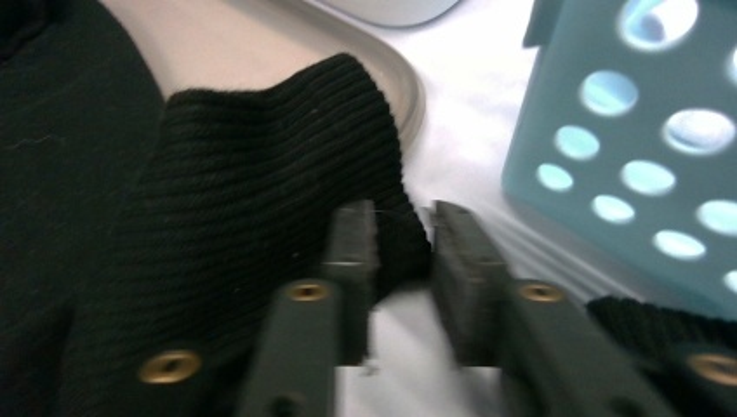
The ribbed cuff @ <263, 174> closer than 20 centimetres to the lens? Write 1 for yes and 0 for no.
1

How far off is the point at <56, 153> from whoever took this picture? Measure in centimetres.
Approx. 12.7 centimetres

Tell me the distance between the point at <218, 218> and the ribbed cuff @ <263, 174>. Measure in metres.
Approx. 0.014 metres

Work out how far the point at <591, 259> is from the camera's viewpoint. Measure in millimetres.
Approx. 106 millimetres

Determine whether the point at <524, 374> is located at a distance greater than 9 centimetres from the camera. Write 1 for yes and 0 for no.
0

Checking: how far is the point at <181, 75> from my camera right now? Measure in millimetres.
Approx. 156 millimetres

